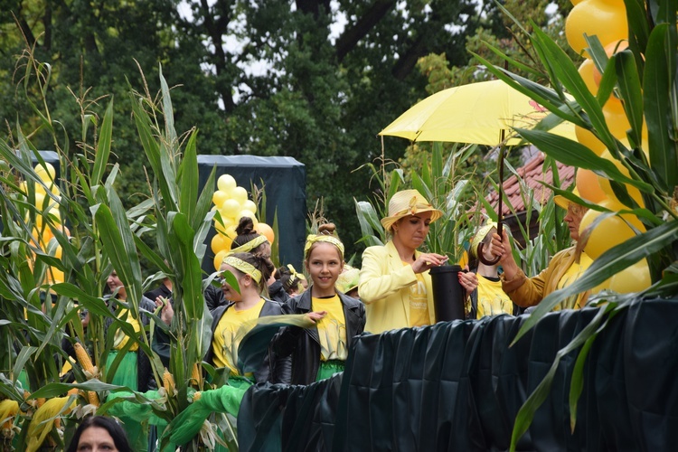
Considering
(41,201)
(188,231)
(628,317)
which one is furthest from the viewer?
(41,201)

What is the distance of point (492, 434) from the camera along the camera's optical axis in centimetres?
435

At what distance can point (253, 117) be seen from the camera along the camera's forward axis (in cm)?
3493

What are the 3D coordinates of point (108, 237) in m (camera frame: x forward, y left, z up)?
(8.35, 1.08, -0.05)

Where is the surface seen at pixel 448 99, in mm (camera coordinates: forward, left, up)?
(10040, -619, 711)

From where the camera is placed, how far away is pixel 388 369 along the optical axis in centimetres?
515

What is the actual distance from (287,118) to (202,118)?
1.62 metres

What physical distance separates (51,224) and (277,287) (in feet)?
10.5

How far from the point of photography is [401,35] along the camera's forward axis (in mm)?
39439

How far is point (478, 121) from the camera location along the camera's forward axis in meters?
9.69

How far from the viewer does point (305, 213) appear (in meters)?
18.9

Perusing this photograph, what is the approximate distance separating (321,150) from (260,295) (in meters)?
24.7

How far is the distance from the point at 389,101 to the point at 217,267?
76.4 feet

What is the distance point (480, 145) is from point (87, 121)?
17159 mm

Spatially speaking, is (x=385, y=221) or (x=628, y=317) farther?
(x=385, y=221)

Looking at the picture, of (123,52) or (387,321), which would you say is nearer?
(387,321)

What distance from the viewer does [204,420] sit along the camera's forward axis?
813 cm

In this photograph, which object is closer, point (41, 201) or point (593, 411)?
point (593, 411)

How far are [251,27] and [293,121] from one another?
11.0 ft

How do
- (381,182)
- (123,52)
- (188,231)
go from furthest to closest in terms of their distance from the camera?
(123,52), (381,182), (188,231)

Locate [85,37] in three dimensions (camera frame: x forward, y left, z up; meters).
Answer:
(35.65, 5.07, 3.77)

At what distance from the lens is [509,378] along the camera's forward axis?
166 inches

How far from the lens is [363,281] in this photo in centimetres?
842
